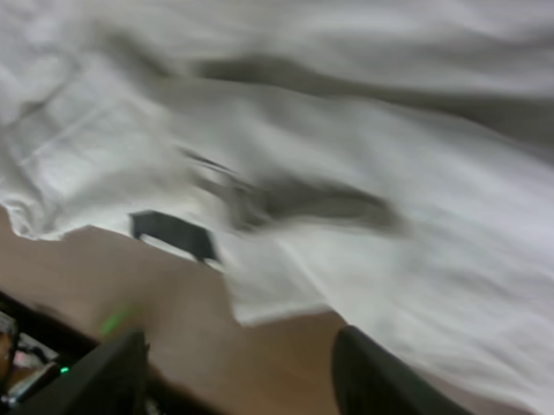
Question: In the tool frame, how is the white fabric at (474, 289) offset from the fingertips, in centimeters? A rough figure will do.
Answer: Right: 10 cm / down: 2 cm / forward: 5 cm.

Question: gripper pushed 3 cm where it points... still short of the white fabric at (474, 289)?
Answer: Yes.

